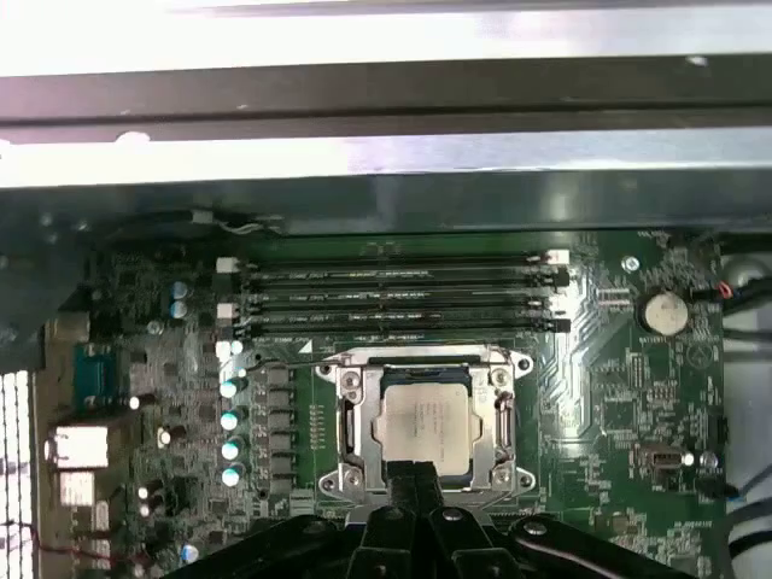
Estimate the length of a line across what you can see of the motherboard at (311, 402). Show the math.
Real size ~ 30.2 cm
Endpoints: (73, 401), (722, 404)
Size in the image = sqrt((722 - 73)**2 + (404 - 401)**2) = 649 px
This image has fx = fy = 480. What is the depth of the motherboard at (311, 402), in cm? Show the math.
Distance = focal length * real size / size in the image = 480 * 30.2 / 649 = 22.3 cm
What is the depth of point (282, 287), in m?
0.23
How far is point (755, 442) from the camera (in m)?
0.24
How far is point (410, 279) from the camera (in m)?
0.23
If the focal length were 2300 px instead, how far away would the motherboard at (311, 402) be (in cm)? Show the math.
Distance = focal length * real size / size in the image = 2300 * 30.2 / 649 = 107.0 cm
